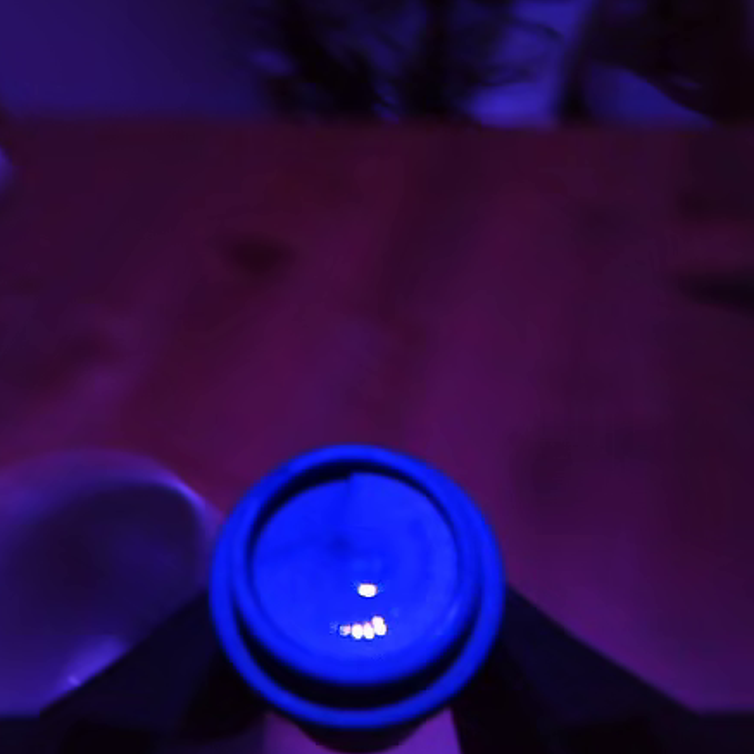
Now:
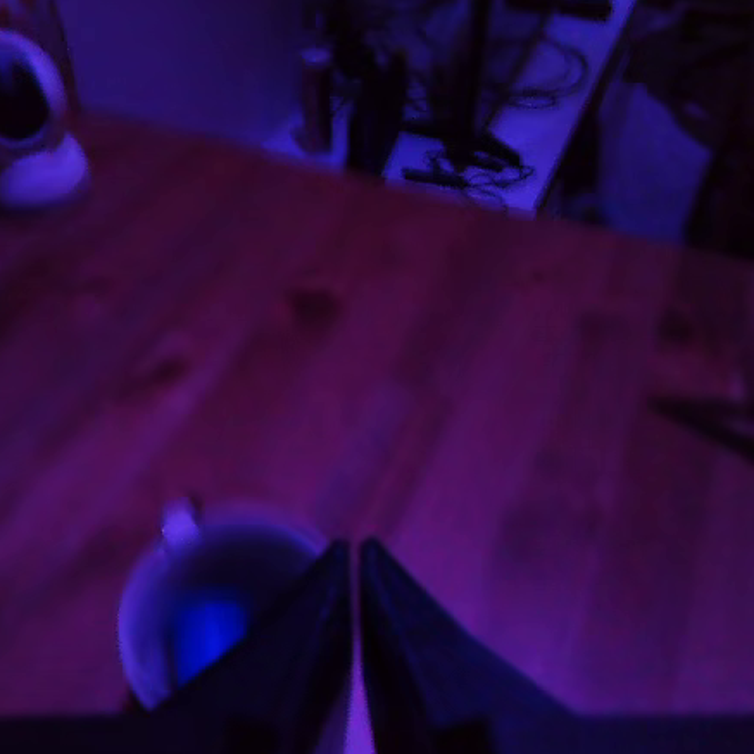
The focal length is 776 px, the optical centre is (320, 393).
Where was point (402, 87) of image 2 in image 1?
[368, 85]
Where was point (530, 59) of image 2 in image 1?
[499, 42]
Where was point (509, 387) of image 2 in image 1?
[503, 299]
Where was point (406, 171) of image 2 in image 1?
hidden
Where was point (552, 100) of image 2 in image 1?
[528, 76]
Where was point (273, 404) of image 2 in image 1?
[217, 364]
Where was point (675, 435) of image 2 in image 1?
[721, 317]
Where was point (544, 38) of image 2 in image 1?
[509, 21]
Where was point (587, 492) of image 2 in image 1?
[619, 399]
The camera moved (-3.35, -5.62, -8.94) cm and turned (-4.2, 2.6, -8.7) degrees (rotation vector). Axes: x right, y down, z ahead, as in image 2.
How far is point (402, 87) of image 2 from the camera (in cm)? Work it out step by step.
Match in image 1: (368, 85)
Lens distortion: small
Without the rotation = (368, 85) rotated by (4.2, -2.6, 8.7) degrees = (386, 27)
Parallax in y = 27 - 87 = -60 px
Pixels from centre = 27 - 393 = -366 px
Depth = (focal length × move down - pixels from centre × move ahead) / parallax = (776 × (-5.62) - (-366) × (-8.94)) / (-60) = (-4361.12 - 3272.04) / (-60) = -7633.16 / (-60) = 127.2 cm
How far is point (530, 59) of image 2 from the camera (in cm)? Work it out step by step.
Match in image 1: (499, 42)
Lens distortion: small
Without the rotation = (499, 42) rotated by (4.2, -2.6, 8.7) degrees = (524, 5)
Parallax in y = 5 - 59 = -54 px
Pixels from centre = 5 - 393 = -388 px
Depth = (focal length × move down - pixels from centre × move ahead) / parallax = (776 × (-5.62) - (-388) × (-8.94)) / (-54) = (-4361.12 - 3468.72) / (-54) = -7829.84 / (-54) = 145.0 cm
